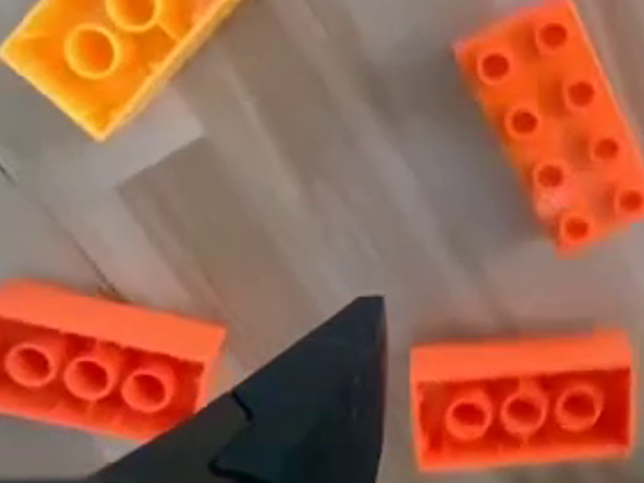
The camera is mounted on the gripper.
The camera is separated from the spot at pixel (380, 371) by 3.9 inches.
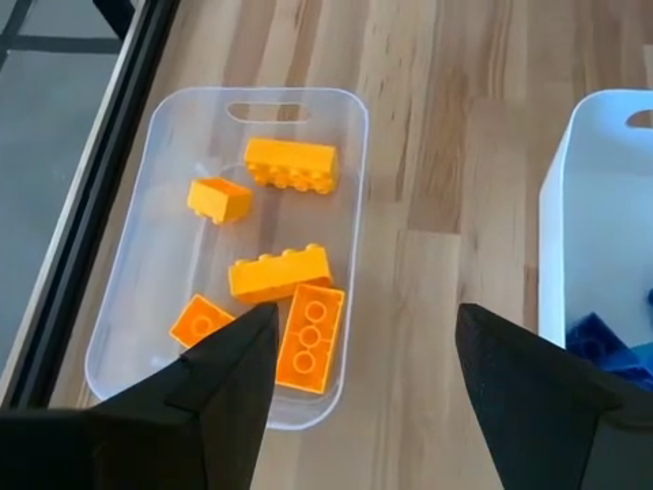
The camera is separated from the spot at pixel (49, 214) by 55.4 inches.
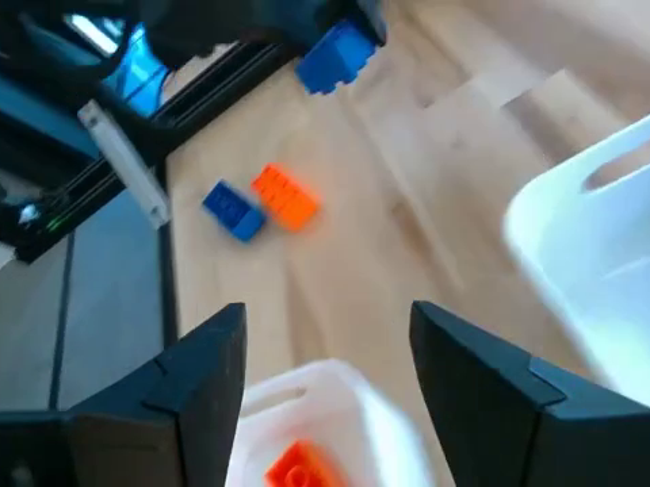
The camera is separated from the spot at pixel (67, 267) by 85.8 inches.
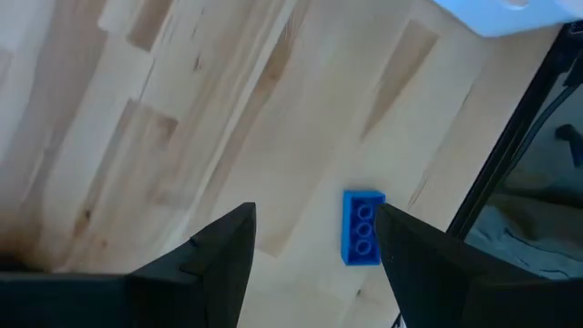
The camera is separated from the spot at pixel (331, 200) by 11.1 inches.
